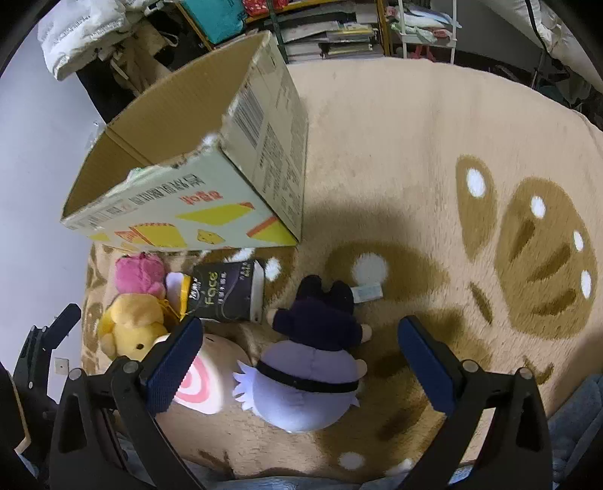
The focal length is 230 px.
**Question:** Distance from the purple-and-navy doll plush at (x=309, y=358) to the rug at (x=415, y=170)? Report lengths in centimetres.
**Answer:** 16.6 cm.

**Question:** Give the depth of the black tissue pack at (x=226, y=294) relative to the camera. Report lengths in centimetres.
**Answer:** 16.5 cm.

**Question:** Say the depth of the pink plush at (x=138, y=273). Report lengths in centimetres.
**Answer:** 17.4 cm.

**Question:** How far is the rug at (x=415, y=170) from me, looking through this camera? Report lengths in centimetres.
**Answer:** 17.2 cm.

